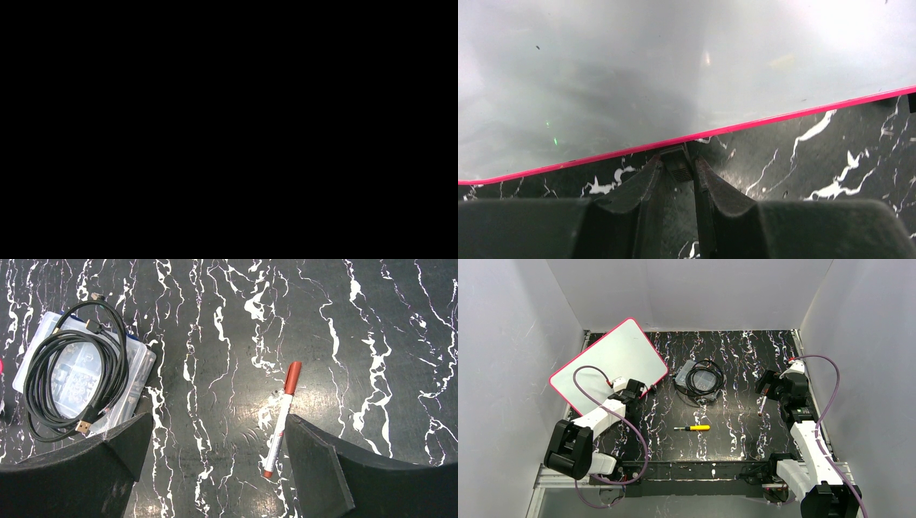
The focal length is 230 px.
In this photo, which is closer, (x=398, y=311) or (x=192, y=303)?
(x=398, y=311)

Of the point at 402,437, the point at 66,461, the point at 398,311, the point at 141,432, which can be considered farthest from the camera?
the point at 398,311

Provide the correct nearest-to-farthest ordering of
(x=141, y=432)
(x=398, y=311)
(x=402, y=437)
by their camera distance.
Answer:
1. (x=141, y=432)
2. (x=402, y=437)
3. (x=398, y=311)

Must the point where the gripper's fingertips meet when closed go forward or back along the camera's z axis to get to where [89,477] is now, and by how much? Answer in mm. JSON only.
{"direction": "back", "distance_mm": 70}

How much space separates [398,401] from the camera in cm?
25.5

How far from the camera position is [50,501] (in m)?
0.063

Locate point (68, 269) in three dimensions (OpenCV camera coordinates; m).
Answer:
(-0.304, -0.229, 0.438)

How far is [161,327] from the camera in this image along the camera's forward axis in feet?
1.169

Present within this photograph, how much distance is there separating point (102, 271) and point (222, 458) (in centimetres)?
38.8

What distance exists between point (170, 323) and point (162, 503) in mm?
255

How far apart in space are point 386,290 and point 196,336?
248 mm

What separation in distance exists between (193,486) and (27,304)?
481mm

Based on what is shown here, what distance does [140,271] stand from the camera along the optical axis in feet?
1.275

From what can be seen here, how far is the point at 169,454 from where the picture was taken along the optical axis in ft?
1.041

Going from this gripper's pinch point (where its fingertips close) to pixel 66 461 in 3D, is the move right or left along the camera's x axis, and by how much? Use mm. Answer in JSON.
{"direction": "left", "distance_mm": 44}

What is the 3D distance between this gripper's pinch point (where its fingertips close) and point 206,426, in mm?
165

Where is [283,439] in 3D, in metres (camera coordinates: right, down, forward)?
(0.065, 0.058, 0.280)

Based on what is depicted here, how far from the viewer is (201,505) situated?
294mm

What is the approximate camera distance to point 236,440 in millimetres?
296

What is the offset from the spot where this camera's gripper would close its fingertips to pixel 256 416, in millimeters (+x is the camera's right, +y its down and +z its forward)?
(42, 15, 145)

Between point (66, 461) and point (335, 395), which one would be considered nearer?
point (66, 461)

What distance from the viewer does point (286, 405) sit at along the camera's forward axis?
280 mm

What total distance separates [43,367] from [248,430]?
0.312 meters

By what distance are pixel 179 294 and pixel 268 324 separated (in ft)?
0.496

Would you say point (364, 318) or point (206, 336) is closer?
point (364, 318)

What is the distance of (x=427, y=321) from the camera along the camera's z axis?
0.260m

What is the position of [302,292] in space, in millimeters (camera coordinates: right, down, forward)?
(96, -129, 306)
